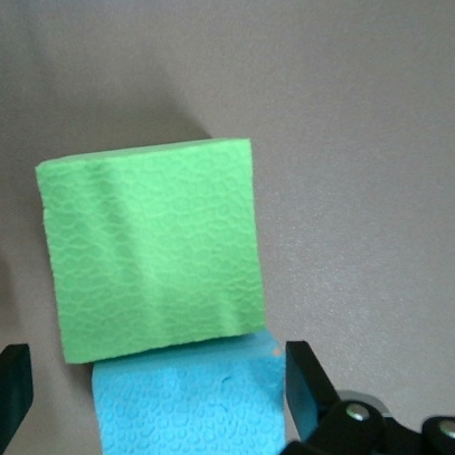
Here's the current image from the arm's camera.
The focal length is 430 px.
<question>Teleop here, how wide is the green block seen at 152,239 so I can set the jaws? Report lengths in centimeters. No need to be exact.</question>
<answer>6 cm.</answer>
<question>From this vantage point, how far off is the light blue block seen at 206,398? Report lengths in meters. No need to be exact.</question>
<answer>0.13 m.</answer>
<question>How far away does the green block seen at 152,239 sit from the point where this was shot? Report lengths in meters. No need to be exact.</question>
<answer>0.13 m.</answer>
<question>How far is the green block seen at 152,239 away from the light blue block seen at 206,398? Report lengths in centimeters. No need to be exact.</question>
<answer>5 cm.</answer>
